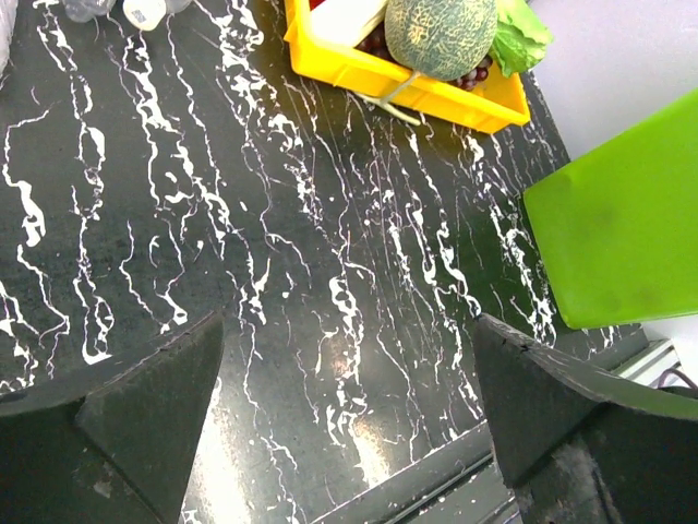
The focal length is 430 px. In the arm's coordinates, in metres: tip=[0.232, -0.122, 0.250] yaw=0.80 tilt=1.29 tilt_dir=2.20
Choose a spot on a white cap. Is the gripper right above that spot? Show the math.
White cap: at (144, 21)
Spot straight below the gripper: (198, 383)
Offset right in the image ≈ -0.098 m
Offset up in the image ≈ 0.309 m
Image right, in the arm's axes = (cos(yaw), sin(yaw)) = (cos(0.80), sin(0.80)) = (0.697, 0.717)
Image up, in the arm's axes = (-sin(yaw), cos(yaw)) = (-0.717, 0.697)
Move = offset right · image right + offset up · image up = -0.098 · (0.697, 0.717) + 0.309 · (-0.717, 0.697) = (-0.290, 0.145) m
Target = tip + move = (0.232, -0.122) + (-0.290, 0.145) = (-0.058, 0.023) m
Length of the move = √((-0.290)² + 0.145²) = 0.324 m
Lined up (within 0.02 m)? 0.324 ≥ 0.02, so no
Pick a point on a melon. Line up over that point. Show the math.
Melon: at (440, 38)
Spot straight below the gripper: (198, 383)
Offset right in the image ≈ 0.161 m
Offset up in the image ≈ 0.335 m
Image right, in the arm's axes = (cos(yaw), sin(yaw)) = (cos(0.80), sin(0.80)) = (0.697, 0.717)
Image up, in the arm's axes = (-sin(yaw), cos(yaw)) = (-0.717, 0.697)
Move = offset right · image right + offset up · image up = 0.161 · (0.697, 0.717) + 0.335 · (-0.717, 0.697) = (-0.128, 0.349) m
Target = tip + move = (0.232, -0.122) + (-0.128, 0.349) = (0.104, 0.227) m
Length of the move = √((-0.128)² + 0.349²) = 0.372 m
Lined up before the move (within 0.02 m)? 0.372 ≥ 0.02, so no
